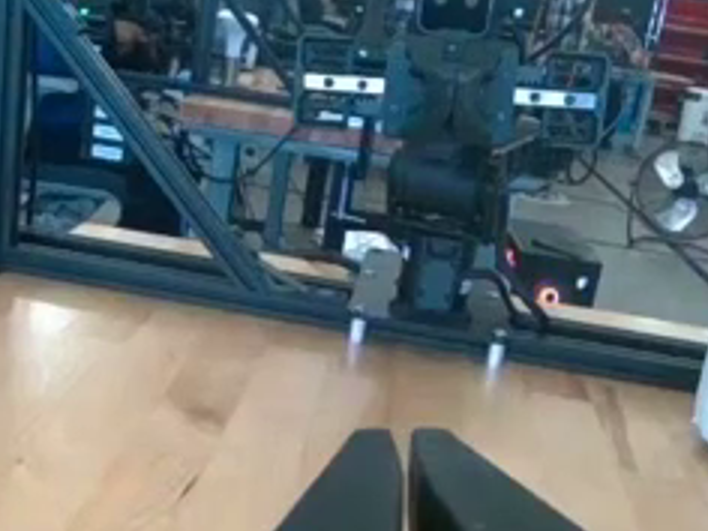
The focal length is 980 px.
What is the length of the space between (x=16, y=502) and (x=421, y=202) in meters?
0.379

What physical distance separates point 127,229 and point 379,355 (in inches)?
12.22

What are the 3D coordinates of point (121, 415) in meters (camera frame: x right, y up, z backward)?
(-0.138, -0.089, -0.570)

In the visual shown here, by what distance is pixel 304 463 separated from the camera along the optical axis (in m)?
0.555

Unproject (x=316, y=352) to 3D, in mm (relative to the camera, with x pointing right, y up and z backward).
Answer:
(-29, -65, -728)

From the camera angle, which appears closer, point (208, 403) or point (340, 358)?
point (208, 403)

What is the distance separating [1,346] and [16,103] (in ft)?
0.725

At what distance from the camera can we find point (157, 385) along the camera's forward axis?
62.4 centimetres

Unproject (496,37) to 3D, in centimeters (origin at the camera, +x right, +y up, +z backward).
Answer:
(8.2, 13.3, -59.7)

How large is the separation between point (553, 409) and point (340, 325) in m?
0.187

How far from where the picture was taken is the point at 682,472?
631mm

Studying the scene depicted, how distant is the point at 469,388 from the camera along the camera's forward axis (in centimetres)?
70.9

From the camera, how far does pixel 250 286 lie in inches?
31.77

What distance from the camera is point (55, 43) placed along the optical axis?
75.6 centimetres

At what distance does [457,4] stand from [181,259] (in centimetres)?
36.0

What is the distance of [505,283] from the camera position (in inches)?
30.42

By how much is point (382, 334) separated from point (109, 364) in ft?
0.751

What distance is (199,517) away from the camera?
47.7cm

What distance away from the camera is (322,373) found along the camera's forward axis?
68.9 cm
